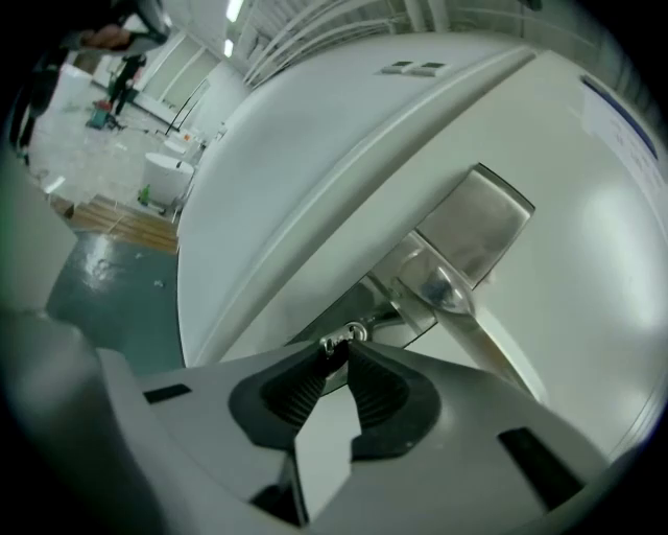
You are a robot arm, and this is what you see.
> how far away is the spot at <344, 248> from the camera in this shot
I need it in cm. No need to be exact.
16
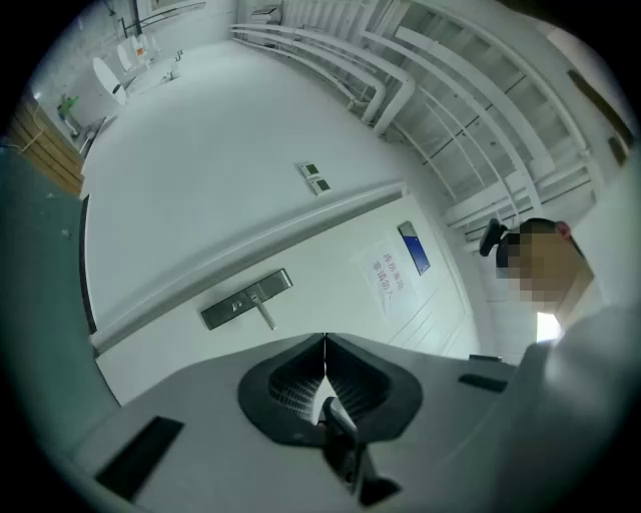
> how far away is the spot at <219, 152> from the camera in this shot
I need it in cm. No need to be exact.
65
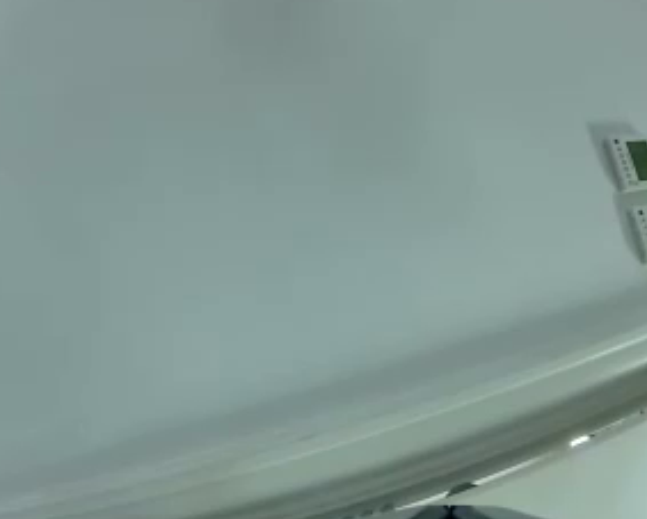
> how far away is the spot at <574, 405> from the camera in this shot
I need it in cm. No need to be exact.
32
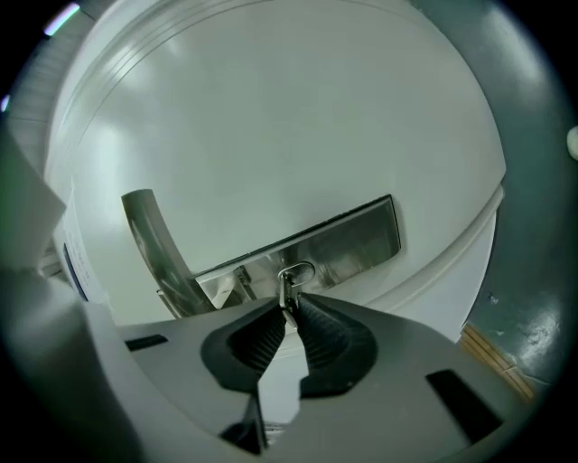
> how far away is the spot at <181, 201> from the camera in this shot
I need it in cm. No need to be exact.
13
